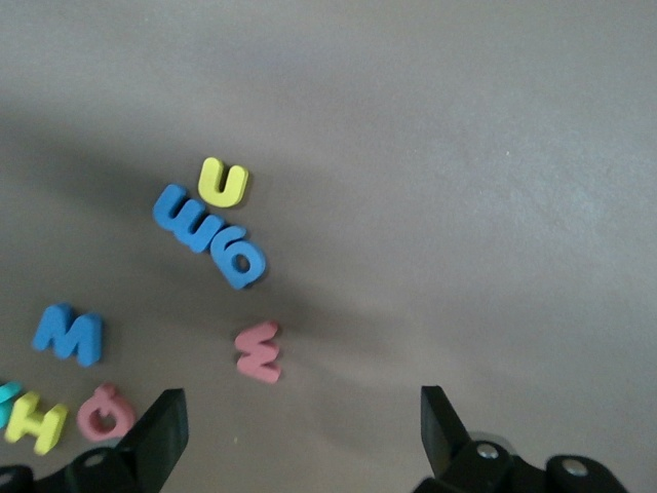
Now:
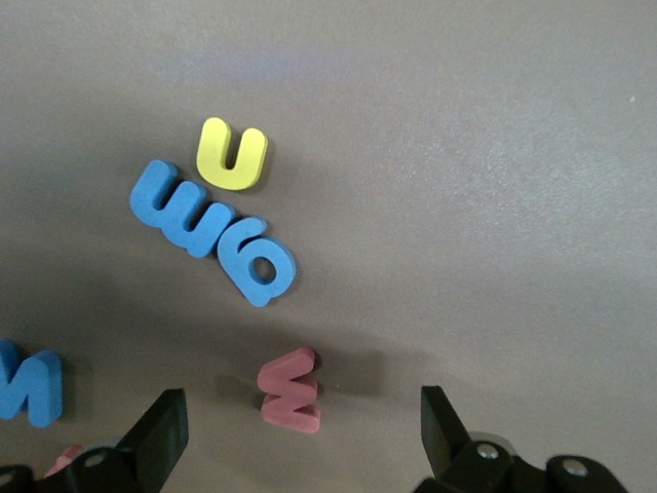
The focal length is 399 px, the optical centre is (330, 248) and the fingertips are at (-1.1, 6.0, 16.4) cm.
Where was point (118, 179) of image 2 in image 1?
[145, 196]
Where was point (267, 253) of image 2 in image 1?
[244, 252]
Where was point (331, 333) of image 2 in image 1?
[290, 310]
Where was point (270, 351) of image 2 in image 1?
[245, 321]
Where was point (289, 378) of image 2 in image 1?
[257, 341]
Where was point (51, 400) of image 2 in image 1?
[93, 347]
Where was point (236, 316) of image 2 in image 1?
[221, 294]
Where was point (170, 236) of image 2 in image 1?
[179, 237]
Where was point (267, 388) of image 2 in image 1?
[241, 348]
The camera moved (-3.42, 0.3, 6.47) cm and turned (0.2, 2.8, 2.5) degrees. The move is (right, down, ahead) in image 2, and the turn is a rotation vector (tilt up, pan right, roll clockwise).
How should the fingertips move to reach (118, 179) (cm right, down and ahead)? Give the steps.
Same point in image 1: (145, 196)
Lens distortion: small
Corrected for the turn = (145, 196) rotated by (-0.2, -2.8, -2.5) degrees = (119, 205)
Parallax in y = 205 - 179 = 26 px
Pixels from centre = 205 - 248 = -43 px
Depth = (focal length * move down - pixels from centre * move ahead) / parallax = (399 * 0.3 - (-43) * 6.47) / 26 = (119.7 - (-278.21)) / 26 = 397.91 / 26 = 15.3 cm
Right of the camera = (x - centre x) * depth / focal length = (118 - 330) * 15.3 / 399 = -8.1 cm
Down from the camera = (y - centre y) * depth / focal length = (179 - 248) * 15.3 / 399 = -2.6 cm
From the fingertips = (right, down, depth) - fingertips = (-8.1, -2.6, 15.3) - (-1.1, 6.0, 16.4) = (-7.0, -8.6, -1.1) cm
Is that point where the fingertips would close? no
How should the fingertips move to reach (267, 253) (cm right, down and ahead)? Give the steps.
Same point in image 1: (244, 252)
Lens distortion: small
Corrected for the turn = (244, 252) rotated by (-0.2, -2.8, -2.5) degrees = (224, 258)
Parallax in x = 224 - 267 = -43 px
Pixels from centre = 224 - 330 = -106 px
Depth = (focal length * move right - pixels from centre * move ahead) / parallax = (399 * (-3.42) - (-106) * 6.47) / (-43) = (-1364.58 - (-685.82)) / (-43) = -678.76 / (-43) = 15.8 cm
Right of the camera = (x - centre x) * depth / focal length = (267 - 330) * 15.8 / 399 = -2.5 cm
Down from the camera = (y - centre y) * depth / focal length = (253 - 248) * 15.8 / 399 = 0.2 cm
From the fingertips = (right, down, depth) - fingertips = (-2.5, 0.2, 15.8) - (-1.1, 6.0, 16.4) = (-1.4, -5.8, -0.6) cm
Is that point where the fingertips would close? no
